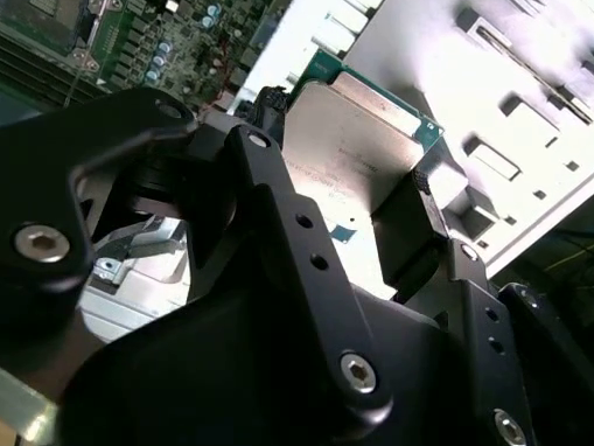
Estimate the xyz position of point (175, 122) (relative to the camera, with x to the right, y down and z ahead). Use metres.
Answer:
(-0.027, -0.023, 0.105)

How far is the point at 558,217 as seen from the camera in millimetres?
485

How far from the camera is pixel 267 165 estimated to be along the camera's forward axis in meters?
0.106

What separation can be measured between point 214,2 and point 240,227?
309 millimetres

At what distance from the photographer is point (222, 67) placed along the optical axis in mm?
377

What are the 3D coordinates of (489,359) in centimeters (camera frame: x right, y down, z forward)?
(3.7, 2.6, 8.6)

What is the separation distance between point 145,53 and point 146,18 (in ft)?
0.088

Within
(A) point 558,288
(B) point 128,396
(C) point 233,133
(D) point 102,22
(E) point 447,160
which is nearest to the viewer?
(B) point 128,396

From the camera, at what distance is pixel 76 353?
0.065 metres

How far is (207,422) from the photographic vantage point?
6.0 cm

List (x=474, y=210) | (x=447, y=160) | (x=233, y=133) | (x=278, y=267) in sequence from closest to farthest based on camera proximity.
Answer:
(x=278, y=267)
(x=233, y=133)
(x=447, y=160)
(x=474, y=210)

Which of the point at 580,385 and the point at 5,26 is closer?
the point at 580,385

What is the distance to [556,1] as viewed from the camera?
35.7 centimetres

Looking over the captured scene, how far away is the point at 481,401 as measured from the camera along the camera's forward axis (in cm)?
7.6

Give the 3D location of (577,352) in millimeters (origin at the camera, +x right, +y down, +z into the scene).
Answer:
(69, 32, 111)

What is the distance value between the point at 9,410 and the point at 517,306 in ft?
0.367

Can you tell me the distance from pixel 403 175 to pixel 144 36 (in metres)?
0.298

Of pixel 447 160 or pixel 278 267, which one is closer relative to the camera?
pixel 278 267

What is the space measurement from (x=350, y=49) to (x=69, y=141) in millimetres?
339

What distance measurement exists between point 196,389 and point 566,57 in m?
0.429

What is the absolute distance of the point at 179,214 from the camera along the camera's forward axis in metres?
0.110

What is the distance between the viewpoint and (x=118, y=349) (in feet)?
0.206

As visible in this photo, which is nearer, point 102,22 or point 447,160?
point 447,160
